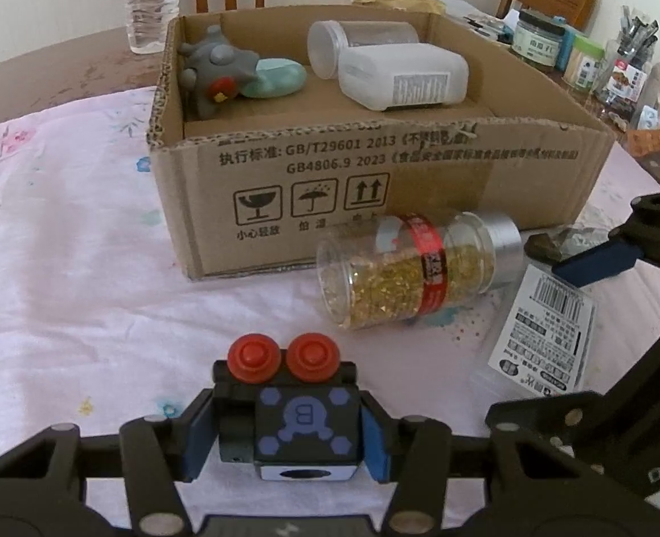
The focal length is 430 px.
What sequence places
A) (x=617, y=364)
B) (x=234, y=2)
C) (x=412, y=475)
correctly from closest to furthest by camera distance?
1. (x=412, y=475)
2. (x=617, y=364)
3. (x=234, y=2)

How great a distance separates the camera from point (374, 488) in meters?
0.141

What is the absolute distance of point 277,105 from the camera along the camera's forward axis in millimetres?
291

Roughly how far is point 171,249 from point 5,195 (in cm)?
14.6

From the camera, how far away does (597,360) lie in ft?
0.621

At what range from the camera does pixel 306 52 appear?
0.357 meters

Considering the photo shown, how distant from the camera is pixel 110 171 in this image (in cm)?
24.9

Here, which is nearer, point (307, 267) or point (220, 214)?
point (220, 214)

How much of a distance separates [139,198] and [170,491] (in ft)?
0.678

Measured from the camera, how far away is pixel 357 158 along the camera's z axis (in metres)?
0.168

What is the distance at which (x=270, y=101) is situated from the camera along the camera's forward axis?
11.65 inches

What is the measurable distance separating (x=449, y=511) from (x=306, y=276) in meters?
0.124

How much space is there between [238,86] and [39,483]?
10.17 inches

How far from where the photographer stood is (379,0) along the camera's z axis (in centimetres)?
47.3

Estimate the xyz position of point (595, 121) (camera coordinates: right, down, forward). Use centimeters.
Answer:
(16.5, -9.2, 21.2)

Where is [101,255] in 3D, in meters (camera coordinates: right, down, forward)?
(-0.118, -0.009, 0.199)

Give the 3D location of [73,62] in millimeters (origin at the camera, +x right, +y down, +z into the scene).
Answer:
(-306, -262, 407)

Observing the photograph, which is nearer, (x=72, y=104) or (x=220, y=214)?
(x=220, y=214)

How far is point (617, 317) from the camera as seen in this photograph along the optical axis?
21.1 cm

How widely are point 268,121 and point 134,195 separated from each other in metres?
0.101

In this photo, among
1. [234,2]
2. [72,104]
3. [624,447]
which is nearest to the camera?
[624,447]

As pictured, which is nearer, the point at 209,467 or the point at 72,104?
the point at 209,467

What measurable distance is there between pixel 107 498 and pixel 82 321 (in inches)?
3.32
